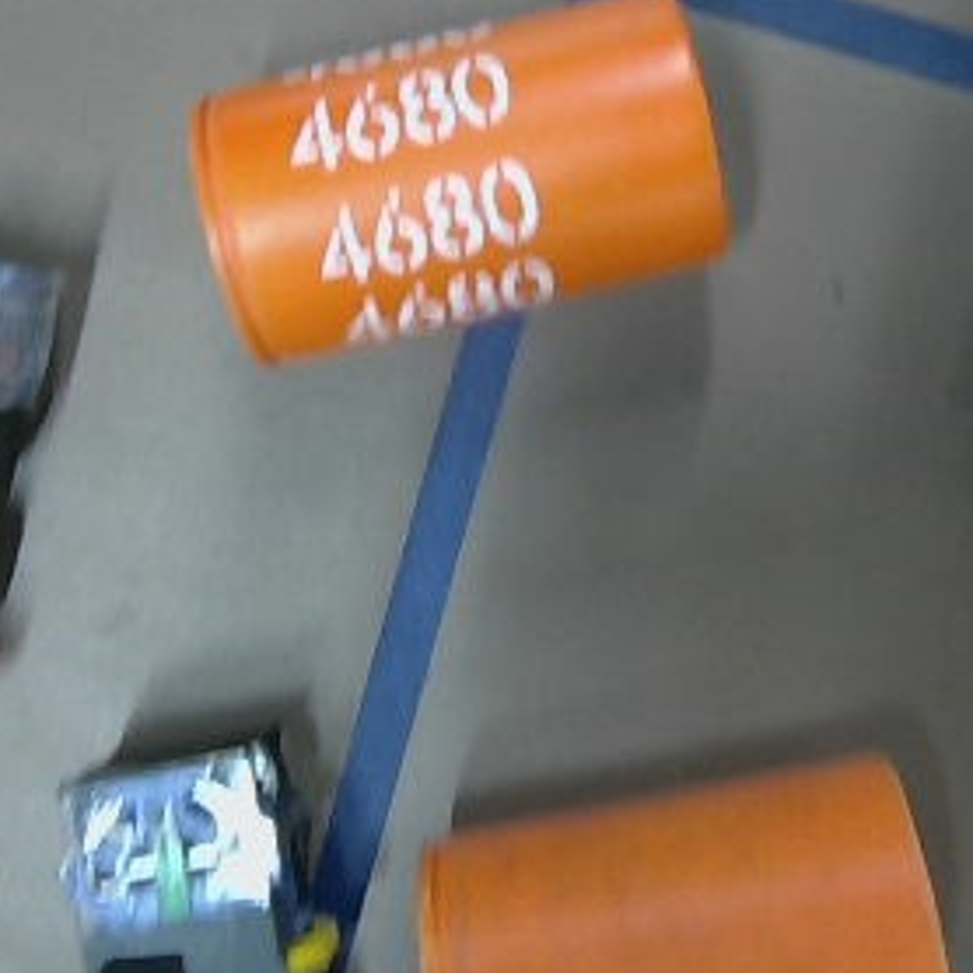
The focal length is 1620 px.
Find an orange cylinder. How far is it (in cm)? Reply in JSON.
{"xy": [414, 187], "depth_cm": 24.9}
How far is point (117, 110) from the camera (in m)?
0.30
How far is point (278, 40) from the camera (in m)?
0.29
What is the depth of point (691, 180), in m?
0.25
